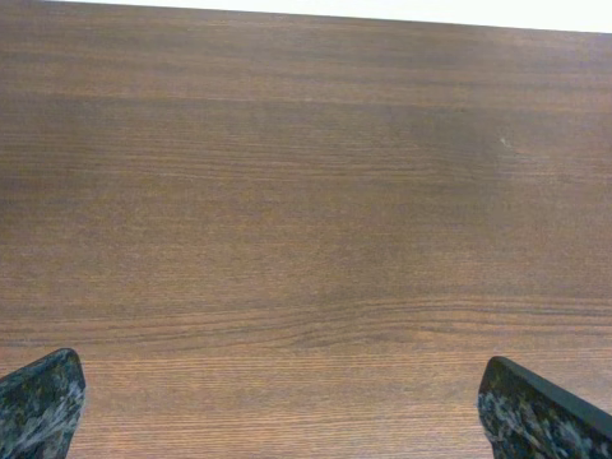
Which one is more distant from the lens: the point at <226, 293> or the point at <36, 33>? point at <36, 33>
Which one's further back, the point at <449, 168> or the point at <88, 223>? point at <449, 168>
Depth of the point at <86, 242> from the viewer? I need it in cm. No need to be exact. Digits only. 38
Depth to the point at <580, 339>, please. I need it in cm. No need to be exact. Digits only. 41
